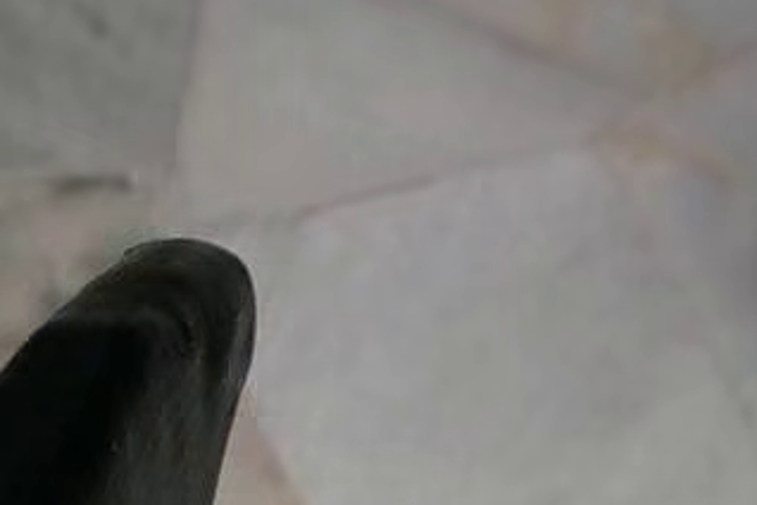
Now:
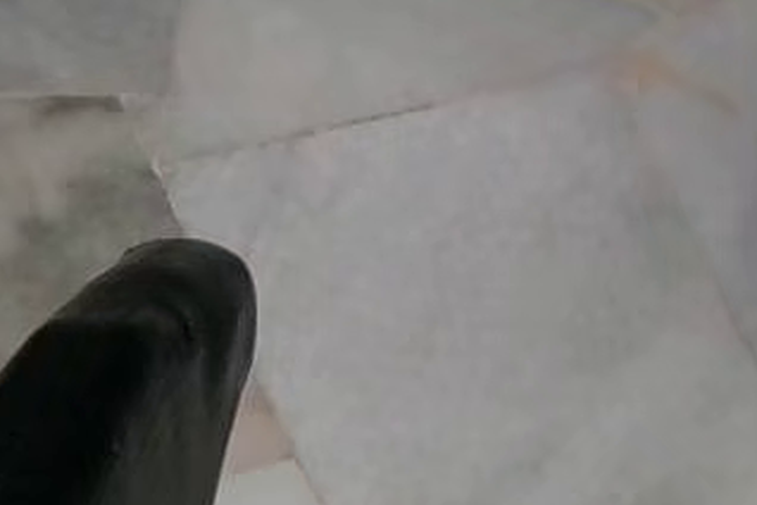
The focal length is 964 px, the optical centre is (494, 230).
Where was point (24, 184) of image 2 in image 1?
[42, 260]
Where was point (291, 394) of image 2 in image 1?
[302, 462]
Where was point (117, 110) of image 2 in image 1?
[129, 188]
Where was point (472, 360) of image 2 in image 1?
[476, 429]
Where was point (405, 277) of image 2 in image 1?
[410, 348]
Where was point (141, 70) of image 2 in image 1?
[151, 149]
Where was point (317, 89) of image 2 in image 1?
[320, 166]
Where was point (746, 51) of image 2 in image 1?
[737, 124]
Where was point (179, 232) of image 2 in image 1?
hidden
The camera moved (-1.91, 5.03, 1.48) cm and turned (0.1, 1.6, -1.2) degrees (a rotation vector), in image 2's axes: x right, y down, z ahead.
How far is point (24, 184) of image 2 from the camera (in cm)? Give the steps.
Match in image 1: (42, 260)
Lens distortion: small
Without the rotation = (42, 260) rotated by (-0.1, -1.6, 1.2) degrees = (8, 252)
Shift in y = 252 - 184 = 68 px
Pixels from centre = 252 - 230 = 22 px
Depth = (focal length * move down - pixels from centre * move ahead) / shift = (964 * 5.03 - 22 * 1.48) / 68 = (4848.92 - 32.56) / 68 = 4816.36 / 68 = 70.8 cm
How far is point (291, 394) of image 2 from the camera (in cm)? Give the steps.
Match in image 1: (302, 462)
Lens distortion: small
Without the rotation = (302, 462) rotated by (-0.1, -1.6, 1.2) degrees = (269, 461)
Shift in y = 461 - 394 = 67 px
Pixels from centre = 461 - 230 = 231 px
Depth = (focal length * move down - pixels from centre * move ahead) / shift = (964 * 5.03 - 231 * 1.48) / 67 = (4848.92 - 341.88) / 67 = 4507.04 / 67 = 67.3 cm
